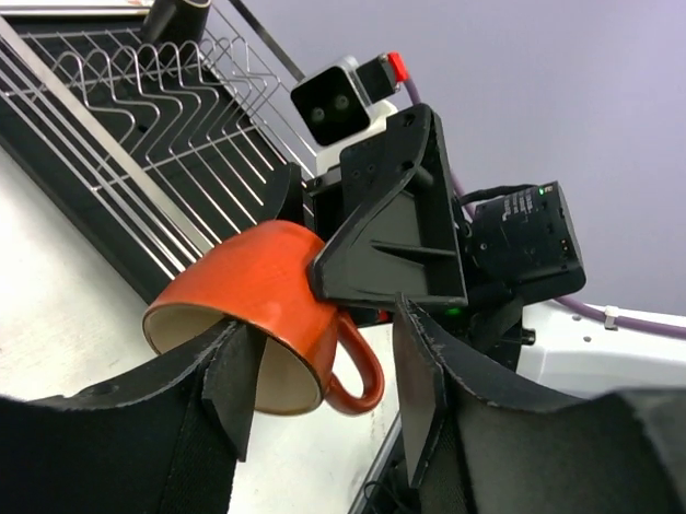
Answer this for the image: the spot at (413, 267) closer to the camera than the mug at (267, 303)?
Answer: nope
Estimate how far from the lens the spot at (72, 185) is.
Answer: approx. 0.377 m
does the spot at (285, 502) sit further than 1 m away from the lens
Answer: nope
